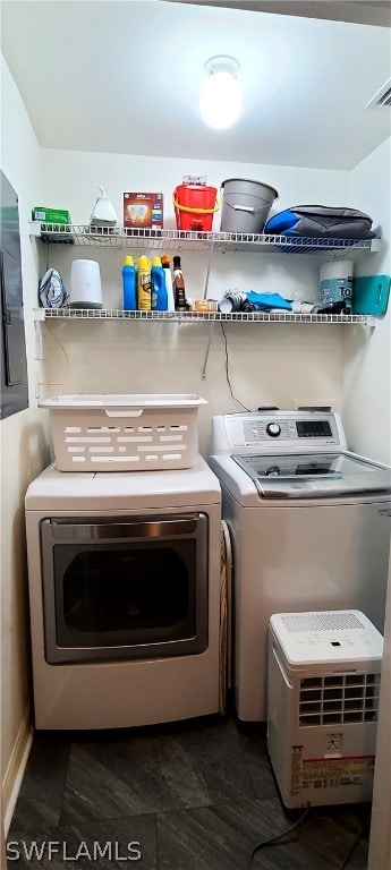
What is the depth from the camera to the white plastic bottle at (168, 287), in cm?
201.6
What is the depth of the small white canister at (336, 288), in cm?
216.4
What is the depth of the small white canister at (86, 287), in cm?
192.5
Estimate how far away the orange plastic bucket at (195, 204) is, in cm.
190.8
